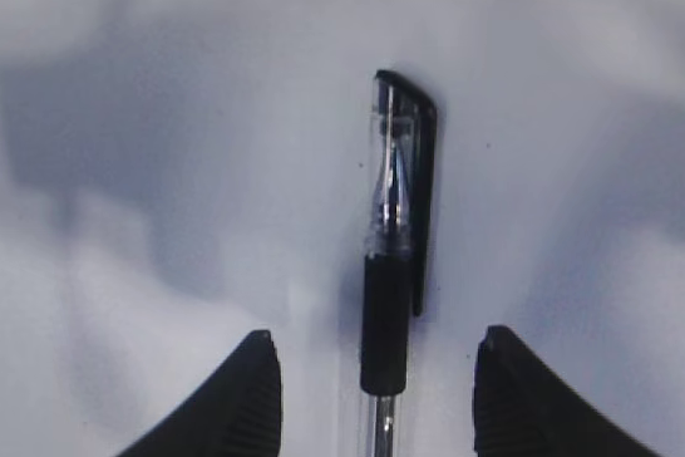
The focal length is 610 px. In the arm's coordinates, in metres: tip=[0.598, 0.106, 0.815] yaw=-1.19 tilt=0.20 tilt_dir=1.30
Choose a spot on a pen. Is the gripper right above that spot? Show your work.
Pen: pixel (388, 291)
Spot straight below the gripper: (379, 324)
Error right in the picture ≈ 0.002 m
Error up in the picture ≈ 0.007 m
Picture right, in the arm's axes = (cos(yaw), sin(yaw)) = (cos(-1.19), sin(-1.19)) = (0.372, -0.928)
Picture up, in the arm's axes = (-sin(yaw), cos(yaw)) = (0.928, 0.372)
Move = error right * picture right + error up * picture up = 0.002 * (0.372, -0.928) + 0.007 * (0.928, 0.372) = (0.007, 0.001) m
New position = tip + move = (0.598, 0.106) + (0.007, 0.001) = (0.605, 0.107) m
Length of the move = sqrt(0.007^2 + 0.001^2) = 0.007 m
Lined up (within 0.02 m)? 0.007 < 0.02, so yes
